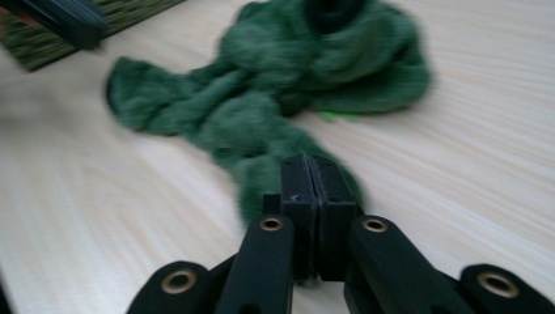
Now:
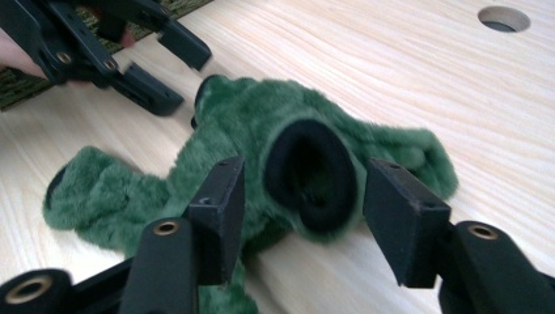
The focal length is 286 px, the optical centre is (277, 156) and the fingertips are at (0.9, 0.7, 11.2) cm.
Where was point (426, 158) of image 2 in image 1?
[393, 57]
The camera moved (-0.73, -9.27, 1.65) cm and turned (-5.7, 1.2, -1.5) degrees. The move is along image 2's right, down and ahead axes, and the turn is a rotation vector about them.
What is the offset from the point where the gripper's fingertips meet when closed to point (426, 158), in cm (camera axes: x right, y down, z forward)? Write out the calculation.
In image 1: (393, 57)
Lens distortion: small
With the camera's turn undone = (393, 57) rotated by (5.7, -1.2, 1.5) degrees = (394, 28)
Parallax in y = 28 − 158 = -130 px
Pixels from centre = 28 − 156 = -128 px
Depth = (focal length × move down − pixels from centre × move ahead) / parallax = (286 × (-9.27) − (-128) × 1.65) / (-130) = (-2651.22 − (-211.2)) / (-130) = -2440.02 / (-130) = 18.8 cm
Right of the camera = (x − centre x) × depth / focal length = (426 − 277) × 18.8 / 286 = 9.8 cm
Down from the camera = (y − centre y) × depth / focal length = (158 − 156) × 18.8 / 286 = 0.1 cm
Offset = (right, down, depth) − fingertips = (9.8, 0.1, 18.8) − (0.9, 0.7, 11.2) = (8.9, -0.6, 7.6) cm
Between the fingers? no
